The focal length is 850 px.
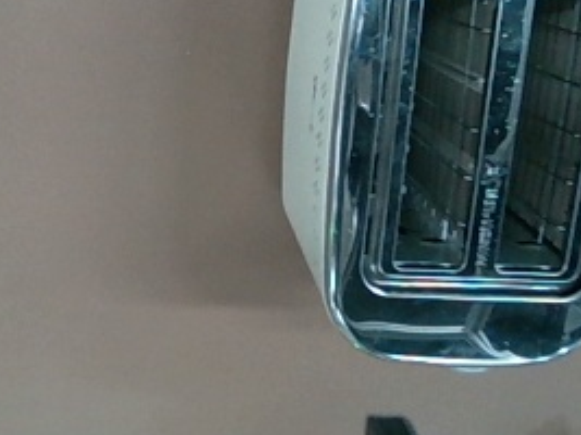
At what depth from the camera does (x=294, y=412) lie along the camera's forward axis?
663 mm

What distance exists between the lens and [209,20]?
552 millimetres

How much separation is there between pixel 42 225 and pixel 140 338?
4.41 inches

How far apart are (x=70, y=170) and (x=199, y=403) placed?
8.07 inches

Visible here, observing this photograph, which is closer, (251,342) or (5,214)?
(5,214)

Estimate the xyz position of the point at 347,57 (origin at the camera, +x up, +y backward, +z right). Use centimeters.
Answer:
(7.5, -39.7, 2.6)

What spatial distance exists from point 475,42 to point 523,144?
82 millimetres

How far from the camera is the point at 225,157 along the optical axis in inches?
23.07

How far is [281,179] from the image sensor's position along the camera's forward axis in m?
0.596

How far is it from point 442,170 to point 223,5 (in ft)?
0.639

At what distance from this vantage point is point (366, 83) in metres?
0.401

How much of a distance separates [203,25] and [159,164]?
101 mm

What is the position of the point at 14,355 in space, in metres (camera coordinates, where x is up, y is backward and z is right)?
(-0.102, -0.613, -0.204)

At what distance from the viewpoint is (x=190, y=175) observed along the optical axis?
1.924 feet

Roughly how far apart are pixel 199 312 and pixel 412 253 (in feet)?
0.736

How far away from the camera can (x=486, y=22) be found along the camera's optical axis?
403 millimetres

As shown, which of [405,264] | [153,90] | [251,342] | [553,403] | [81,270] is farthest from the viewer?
[553,403]

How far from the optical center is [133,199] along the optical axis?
0.586 m

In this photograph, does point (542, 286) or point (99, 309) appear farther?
point (99, 309)

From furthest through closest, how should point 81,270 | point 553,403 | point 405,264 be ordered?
point 553,403 > point 81,270 > point 405,264

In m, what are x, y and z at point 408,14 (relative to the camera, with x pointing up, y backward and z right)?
(0.094, -0.390, 0.054)

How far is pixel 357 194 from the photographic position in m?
0.421

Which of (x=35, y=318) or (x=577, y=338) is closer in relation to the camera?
(x=577, y=338)
